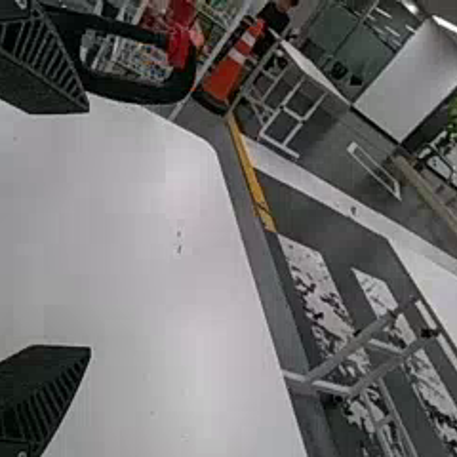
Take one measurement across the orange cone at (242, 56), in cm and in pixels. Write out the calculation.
Real span ≈ 77.4 cm
Edges: (207, 106), (264, 27)
Span in pixels = √((264 - 207)² + (106 - 27)²) = 97 px
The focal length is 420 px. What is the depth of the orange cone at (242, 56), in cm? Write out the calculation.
Distance = focal length · real span / span in pixels = 420 · 77.4 / 97 = 335.1 cm
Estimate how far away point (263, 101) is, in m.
4.223
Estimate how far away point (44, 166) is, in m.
0.566
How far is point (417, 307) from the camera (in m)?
3.176
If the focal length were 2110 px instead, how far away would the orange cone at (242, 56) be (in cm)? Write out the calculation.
Distance = focal length · real span / span in pixels = 2110 · 77.4 / 97 = 1683.6 cm
